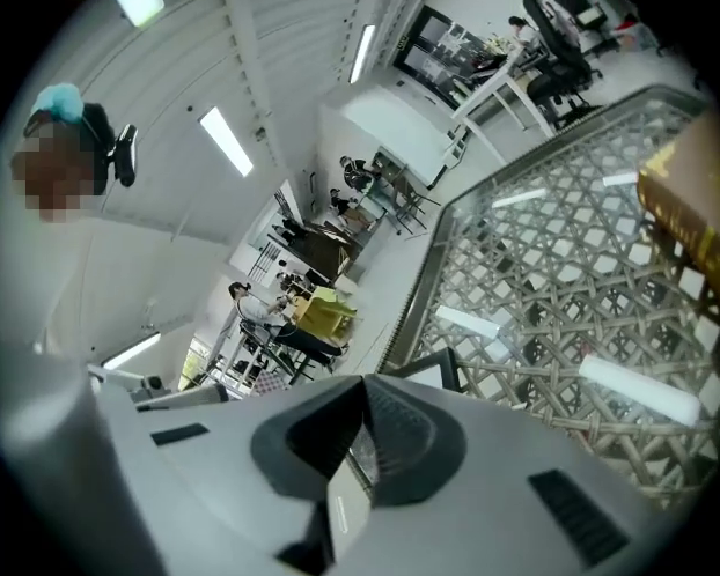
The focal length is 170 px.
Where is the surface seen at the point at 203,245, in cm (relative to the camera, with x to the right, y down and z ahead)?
(-255.0, -68.9, 225.8)

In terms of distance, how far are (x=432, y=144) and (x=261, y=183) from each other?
3.567 m

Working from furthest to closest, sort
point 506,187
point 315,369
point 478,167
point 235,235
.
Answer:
point 235,235 > point 315,369 > point 478,167 > point 506,187

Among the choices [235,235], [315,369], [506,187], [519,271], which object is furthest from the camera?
[235,235]

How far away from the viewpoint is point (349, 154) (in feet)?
11.306

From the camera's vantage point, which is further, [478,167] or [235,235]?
[235,235]

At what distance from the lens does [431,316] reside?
0.903 feet

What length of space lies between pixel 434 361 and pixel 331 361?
229.8 centimetres

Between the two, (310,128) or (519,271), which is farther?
(310,128)

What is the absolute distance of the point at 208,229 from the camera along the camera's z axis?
2.409 metres

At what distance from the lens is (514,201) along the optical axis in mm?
230

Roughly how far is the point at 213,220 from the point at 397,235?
3316mm

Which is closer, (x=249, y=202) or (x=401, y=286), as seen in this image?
(x=401, y=286)

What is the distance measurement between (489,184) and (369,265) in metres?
3.314

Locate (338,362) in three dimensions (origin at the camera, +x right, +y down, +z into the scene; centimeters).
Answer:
(-27.0, 93.7, 208.6)

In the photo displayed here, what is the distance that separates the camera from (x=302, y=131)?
9.121 ft

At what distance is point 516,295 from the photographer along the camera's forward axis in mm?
164

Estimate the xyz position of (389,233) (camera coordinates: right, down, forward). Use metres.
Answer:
(0.666, -1.247, 3.829)

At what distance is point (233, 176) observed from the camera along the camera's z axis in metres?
2.151

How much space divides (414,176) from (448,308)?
3716 mm

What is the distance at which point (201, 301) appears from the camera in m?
3.239

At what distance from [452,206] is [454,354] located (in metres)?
0.388

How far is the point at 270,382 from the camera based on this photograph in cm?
214.0
